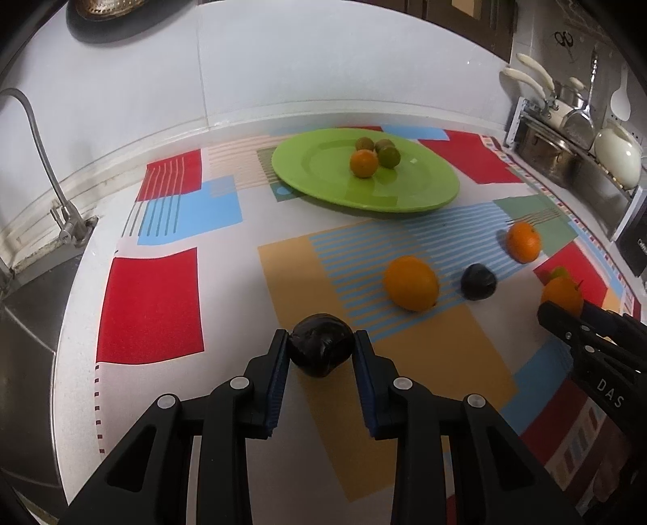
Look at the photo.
Estimate the camera's range to the patterned cloth at (150,303). (Unit: centimetres) 14.9
